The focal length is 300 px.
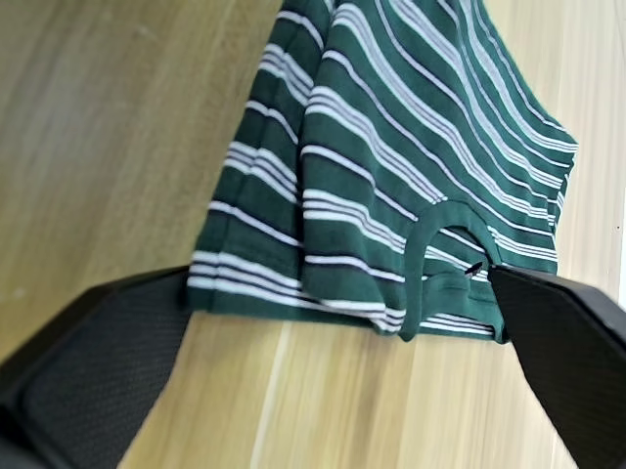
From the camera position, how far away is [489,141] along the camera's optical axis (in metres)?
0.219

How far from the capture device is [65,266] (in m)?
0.086

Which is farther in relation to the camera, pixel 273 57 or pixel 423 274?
pixel 423 274

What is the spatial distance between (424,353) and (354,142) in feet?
0.453

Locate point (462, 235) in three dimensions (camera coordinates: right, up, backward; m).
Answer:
(0.094, 0.011, -0.197)

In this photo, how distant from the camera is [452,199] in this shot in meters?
0.188

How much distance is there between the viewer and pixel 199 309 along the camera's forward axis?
0.094 m

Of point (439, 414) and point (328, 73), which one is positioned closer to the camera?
point (328, 73)

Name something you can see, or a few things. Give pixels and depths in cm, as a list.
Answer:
- shirt [391, 187]: 15.5 cm

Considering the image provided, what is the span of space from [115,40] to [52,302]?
81 mm

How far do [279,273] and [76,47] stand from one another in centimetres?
9.2

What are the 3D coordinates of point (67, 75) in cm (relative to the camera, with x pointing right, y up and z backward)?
(-7.3, 5.1, -8.5)

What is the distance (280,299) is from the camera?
0.113 m

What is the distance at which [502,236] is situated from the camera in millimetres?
223

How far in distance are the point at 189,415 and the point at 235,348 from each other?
2.7 cm

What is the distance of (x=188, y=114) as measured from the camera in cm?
10.4

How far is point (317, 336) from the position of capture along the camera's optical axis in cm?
13.7

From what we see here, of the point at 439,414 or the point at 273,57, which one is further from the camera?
the point at 439,414
